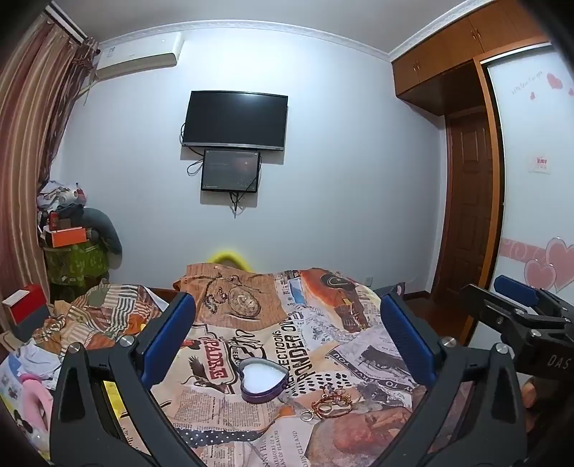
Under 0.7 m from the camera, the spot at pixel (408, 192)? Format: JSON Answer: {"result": false}
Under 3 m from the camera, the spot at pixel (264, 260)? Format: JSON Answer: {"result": true}
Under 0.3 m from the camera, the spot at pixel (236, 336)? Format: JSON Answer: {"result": false}
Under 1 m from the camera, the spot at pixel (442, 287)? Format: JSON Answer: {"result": false}
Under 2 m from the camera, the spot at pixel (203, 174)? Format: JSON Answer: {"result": true}
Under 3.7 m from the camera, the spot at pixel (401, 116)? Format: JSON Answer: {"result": true}
